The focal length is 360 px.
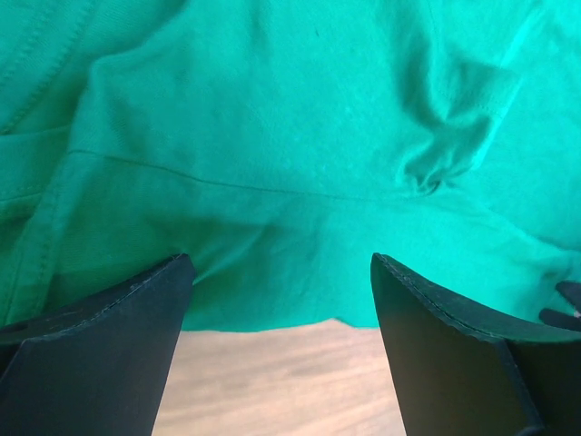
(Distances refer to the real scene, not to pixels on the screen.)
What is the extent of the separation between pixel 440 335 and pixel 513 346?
0.028 m

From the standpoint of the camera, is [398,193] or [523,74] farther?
[523,74]

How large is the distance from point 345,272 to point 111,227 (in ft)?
0.410

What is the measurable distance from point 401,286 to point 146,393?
8.7cm

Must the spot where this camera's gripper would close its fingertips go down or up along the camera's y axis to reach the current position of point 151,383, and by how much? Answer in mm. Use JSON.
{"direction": "down", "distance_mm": 35}

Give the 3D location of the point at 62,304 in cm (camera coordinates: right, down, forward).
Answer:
(-8.4, 3.0, 12.7)

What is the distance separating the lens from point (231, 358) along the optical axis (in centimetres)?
18.5

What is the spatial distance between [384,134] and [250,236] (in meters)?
0.090

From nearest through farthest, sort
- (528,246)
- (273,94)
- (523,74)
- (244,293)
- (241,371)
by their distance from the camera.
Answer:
(273,94)
(244,293)
(241,371)
(523,74)
(528,246)

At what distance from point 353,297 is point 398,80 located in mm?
125

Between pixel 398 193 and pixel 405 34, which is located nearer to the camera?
pixel 405 34

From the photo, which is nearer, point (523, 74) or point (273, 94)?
point (273, 94)

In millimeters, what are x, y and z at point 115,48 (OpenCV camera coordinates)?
(-59, -58, 116)

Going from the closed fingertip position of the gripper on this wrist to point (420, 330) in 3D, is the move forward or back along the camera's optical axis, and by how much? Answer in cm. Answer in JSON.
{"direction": "back", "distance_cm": 5.3}

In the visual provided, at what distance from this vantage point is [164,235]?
0.142 metres

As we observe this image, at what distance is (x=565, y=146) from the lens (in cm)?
29.4

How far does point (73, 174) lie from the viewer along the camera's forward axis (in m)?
0.119

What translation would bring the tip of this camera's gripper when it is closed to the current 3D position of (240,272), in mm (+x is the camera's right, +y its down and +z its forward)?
(-19, 7, 18)

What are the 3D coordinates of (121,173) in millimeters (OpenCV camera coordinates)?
(-62, -18, 127)

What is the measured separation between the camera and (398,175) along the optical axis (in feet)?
0.659

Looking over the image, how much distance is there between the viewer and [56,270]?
0.124m

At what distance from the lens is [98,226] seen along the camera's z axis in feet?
0.422

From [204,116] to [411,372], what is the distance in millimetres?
114

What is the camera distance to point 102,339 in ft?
0.277

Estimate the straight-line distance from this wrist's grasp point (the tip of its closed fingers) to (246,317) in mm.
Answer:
43

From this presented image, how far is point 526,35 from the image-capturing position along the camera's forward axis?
0.728 ft

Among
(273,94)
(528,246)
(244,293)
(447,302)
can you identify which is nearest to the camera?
(447,302)
